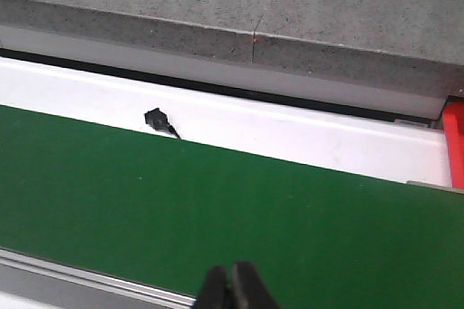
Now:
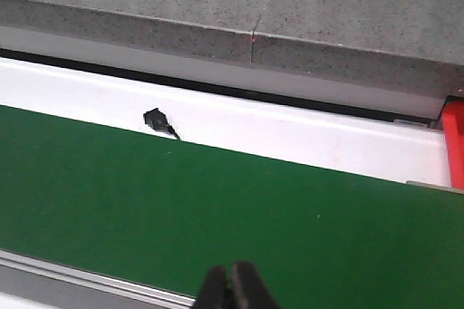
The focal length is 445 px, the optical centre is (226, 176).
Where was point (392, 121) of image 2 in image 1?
[393, 121]
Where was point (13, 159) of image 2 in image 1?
[14, 159]
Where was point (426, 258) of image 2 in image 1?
[427, 258]
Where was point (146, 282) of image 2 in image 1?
[148, 282]
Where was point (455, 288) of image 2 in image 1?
[455, 288]
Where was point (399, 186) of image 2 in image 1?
[399, 186]
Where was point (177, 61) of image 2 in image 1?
[178, 61]
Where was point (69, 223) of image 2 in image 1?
[70, 223]
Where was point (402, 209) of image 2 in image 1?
[403, 209]
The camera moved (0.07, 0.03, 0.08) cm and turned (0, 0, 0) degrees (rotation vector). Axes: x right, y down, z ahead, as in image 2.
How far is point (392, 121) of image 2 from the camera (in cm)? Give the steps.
Same point in image 1: (393, 121)
Lens distortion: small
Corrected for the turn = (393, 121) rotated by (0, 0, 0) degrees = (393, 121)
Disparity in x = 393 − 392 = 1 px, too small to triangulate
Depth by eye ≈ 53.6 cm
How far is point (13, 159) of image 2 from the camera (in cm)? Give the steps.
Same point in image 1: (14, 159)
Lens distortion: small
Corrected for the turn = (14, 159) rotated by (0, 0, 0) degrees = (14, 159)
Disparity in x = 14 − 13 = 1 px, too small to triangulate
Depth by eye ≈ 39.0 cm
